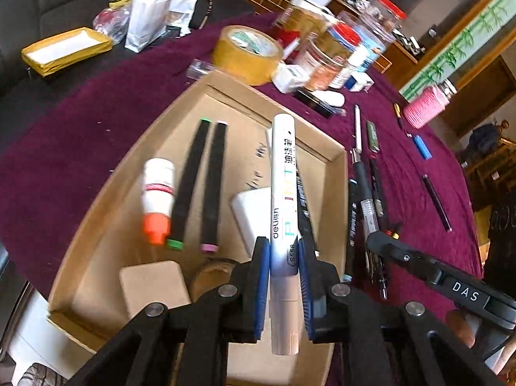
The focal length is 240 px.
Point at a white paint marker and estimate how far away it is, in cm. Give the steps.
Location: (284, 199)
Edge pixels: (270, 234), (296, 234)
Size in the image = 296 - 270 = 26 px
Actual size ≈ 1.4 cm
Distance = focal length · actual size / size in the image = 240 · 1.4 / 26 = 12.9 cm
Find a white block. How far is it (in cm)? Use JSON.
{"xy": [252, 214], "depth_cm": 20.3}
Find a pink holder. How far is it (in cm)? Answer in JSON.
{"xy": [427, 108], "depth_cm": 59.7}
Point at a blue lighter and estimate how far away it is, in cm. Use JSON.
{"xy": [422, 147], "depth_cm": 57.8}
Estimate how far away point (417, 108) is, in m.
0.619
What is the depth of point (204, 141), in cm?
23.5
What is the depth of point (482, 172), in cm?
269.0
